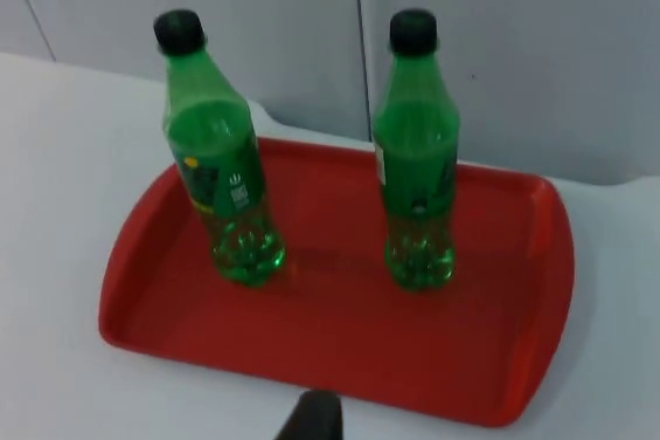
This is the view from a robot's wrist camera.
[request] From this photo, how wide is the bottle at pixel (208, 129)?
[reply] I'd say 5.8 cm.
[request] Can you tell how far the bottle at pixel (208, 129) is from the camera?
[reply] Looks like 49.0 cm.
[request] Camera distance of the red tray?
[reply] Around 56.4 cm.
